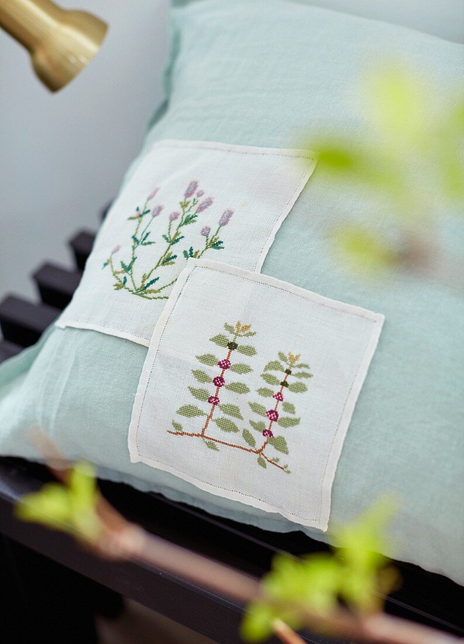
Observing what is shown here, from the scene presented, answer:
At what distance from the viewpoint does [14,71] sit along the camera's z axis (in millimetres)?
1116

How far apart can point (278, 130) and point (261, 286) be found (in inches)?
7.5

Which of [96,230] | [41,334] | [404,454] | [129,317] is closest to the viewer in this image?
[404,454]

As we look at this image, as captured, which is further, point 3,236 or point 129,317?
point 3,236

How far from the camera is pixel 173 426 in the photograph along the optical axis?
0.59 metres

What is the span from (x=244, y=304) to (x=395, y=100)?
0.33 metres

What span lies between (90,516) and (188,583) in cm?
25

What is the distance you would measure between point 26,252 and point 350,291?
97 cm

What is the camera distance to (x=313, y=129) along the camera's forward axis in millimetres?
636

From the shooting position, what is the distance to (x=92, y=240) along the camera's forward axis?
1061mm

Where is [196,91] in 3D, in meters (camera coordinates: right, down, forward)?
(-0.04, -0.29, 0.75)

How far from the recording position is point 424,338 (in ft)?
1.77

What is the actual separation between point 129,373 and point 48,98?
2.51ft

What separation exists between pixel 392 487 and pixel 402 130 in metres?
0.34

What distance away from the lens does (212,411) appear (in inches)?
22.6

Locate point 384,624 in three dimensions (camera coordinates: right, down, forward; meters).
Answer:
(0.09, 0.18, 0.36)

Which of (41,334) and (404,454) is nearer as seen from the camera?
(404,454)

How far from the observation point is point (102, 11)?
39.9 inches

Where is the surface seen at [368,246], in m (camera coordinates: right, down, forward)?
(0.09, -0.05, 0.41)

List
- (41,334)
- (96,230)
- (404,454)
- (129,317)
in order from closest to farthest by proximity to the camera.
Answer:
1. (404,454)
2. (129,317)
3. (41,334)
4. (96,230)

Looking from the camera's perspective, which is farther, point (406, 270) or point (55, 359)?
point (55, 359)

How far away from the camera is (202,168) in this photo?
669mm

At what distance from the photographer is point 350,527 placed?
516mm
